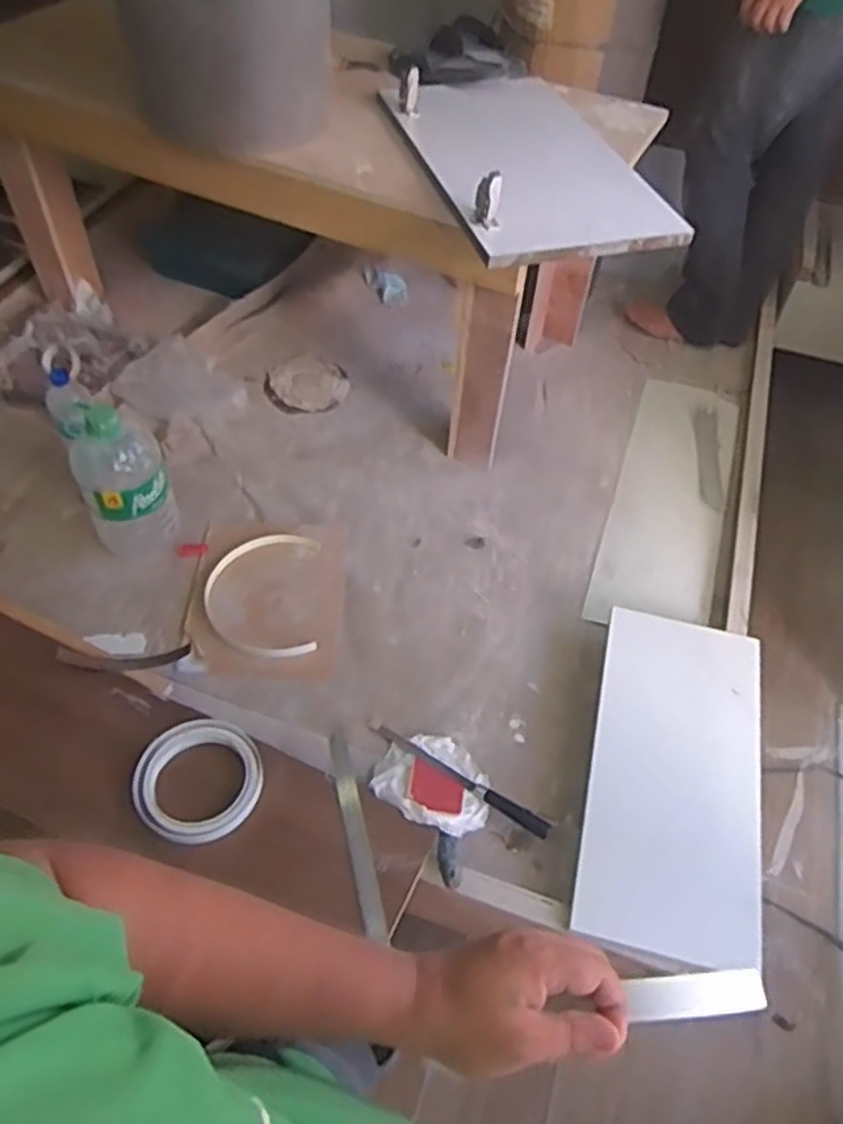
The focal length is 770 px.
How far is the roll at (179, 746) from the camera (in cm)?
111.8
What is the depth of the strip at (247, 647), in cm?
140.5
